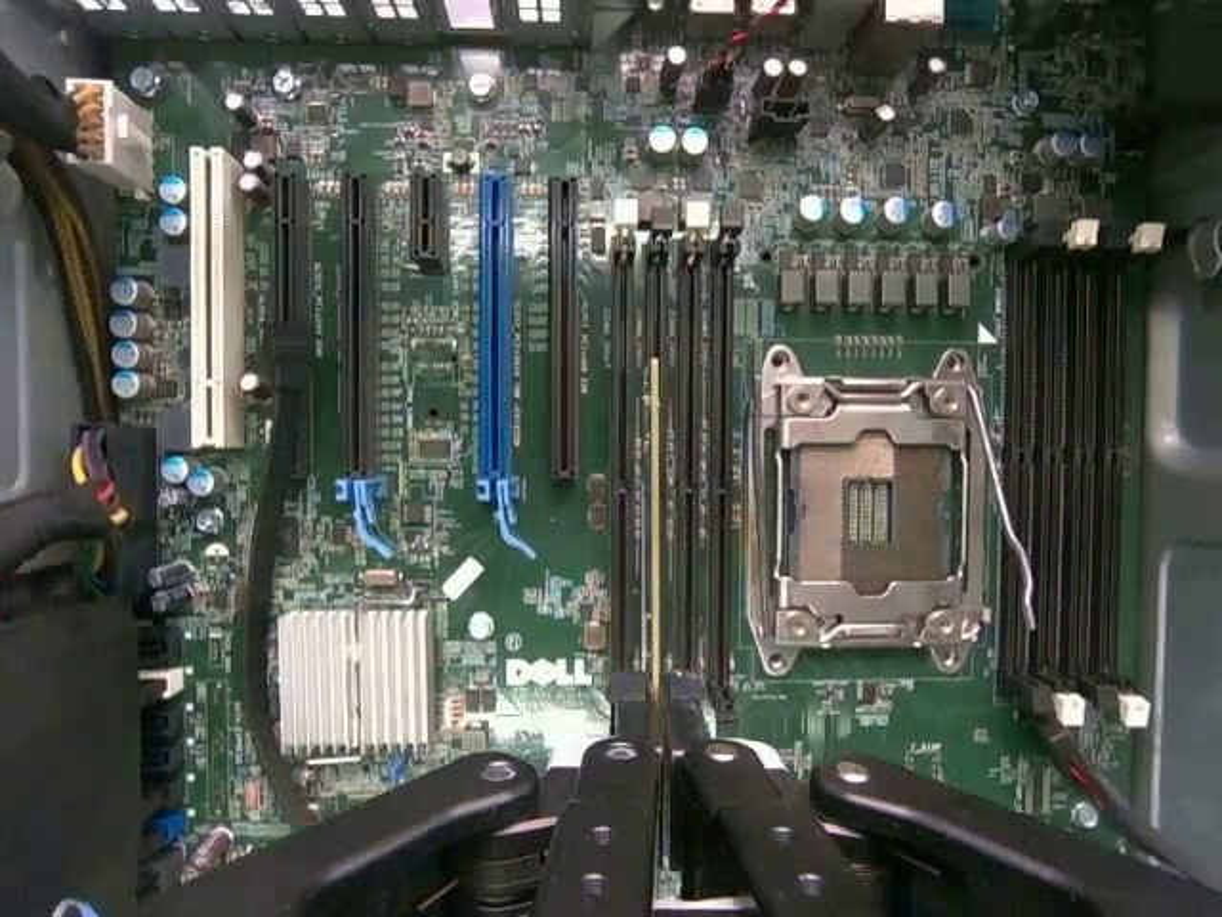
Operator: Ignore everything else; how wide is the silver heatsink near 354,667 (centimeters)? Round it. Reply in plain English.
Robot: The silver heatsink near 354,667 is roughly 5 cm across.
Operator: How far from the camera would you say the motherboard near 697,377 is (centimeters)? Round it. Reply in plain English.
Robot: The estimated depth of the motherboard near 697,377 from the camera is 23 cm.
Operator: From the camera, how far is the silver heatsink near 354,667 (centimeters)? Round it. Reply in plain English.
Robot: From where the picture was taken, the silver heatsink near 354,667 is about 23 cm away.
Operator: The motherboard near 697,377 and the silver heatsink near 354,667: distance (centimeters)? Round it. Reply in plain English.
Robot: The 3D distance between the motherboard near 697,377 and the silver heatsink near 354,667 comes to 14 cm.
